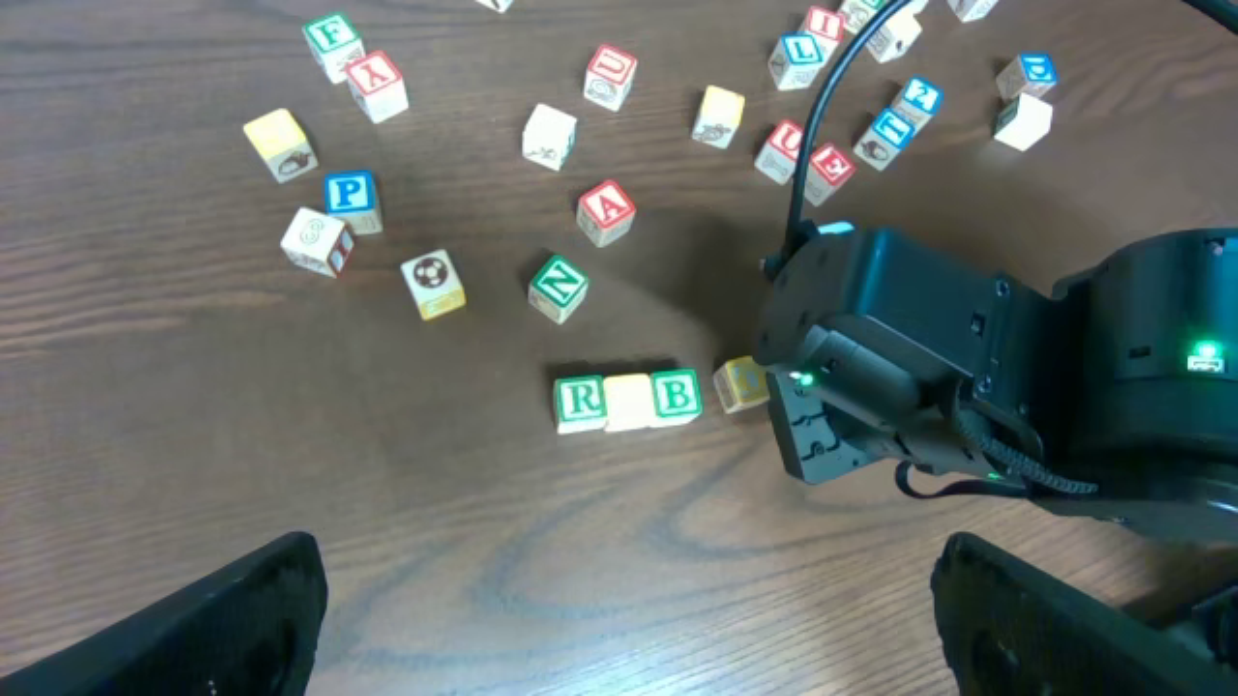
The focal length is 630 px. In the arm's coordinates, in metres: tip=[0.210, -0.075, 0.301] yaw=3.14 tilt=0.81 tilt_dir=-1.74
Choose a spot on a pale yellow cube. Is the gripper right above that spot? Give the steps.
Pale yellow cube: pixel (629, 387)
Where the gripper would land: (534, 569)
Offset right in the image: about 0.051 m
Offset up in the image: about 0.107 m
Image right, in the arm's axes = (cos(yaw), sin(yaw)) = (cos(3.14), sin(3.14)) = (-1.000, 0.002)
Image up, in the arm's axes = (-sin(yaw), cos(yaw)) = (-0.002, -1.000)
Move = offset right * image right + offset up * image up = 0.051 * (-1.000, 0.002) + 0.107 * (-0.002, -1.000) = (-0.051, -0.107) m
Target = tip + move = (0.210, -0.075) + (-0.051, -0.107) = (0.159, -0.182) m
Distance to move = sqrt((-0.051)^2 + (-0.107)^2) = 0.119 m
Lined up (within 0.02 m)? 0.119 >= 0.02, so no
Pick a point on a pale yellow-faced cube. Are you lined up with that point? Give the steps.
Pale yellow-faced cube: pixel (273, 132)
Where the gripper would land: (534, 569)
Offset right in the image: about -0.188 m
Offset up in the image: about 0.271 m
Image right, in the arm's axes = (cos(yaw), sin(yaw)) = (cos(3.14), sin(3.14)) = (-1.000, 0.002)
Image up, in the arm's axes = (-sin(yaw), cos(yaw)) = (-0.002, -1.000)
Move = offset right * image right + offset up * image up = -0.188 * (-1.000, 0.002) + 0.271 * (-0.002, -1.000) = (0.187, -0.271) m
Target = tip + move = (0.210, -0.075) + (0.187, -0.271) = (0.397, -0.346) m
Distance to move = sqrt(0.187^2 + (-0.271)^2) = 0.329 m
Lined up (within 0.02 m)? 0.329 >= 0.02, so no
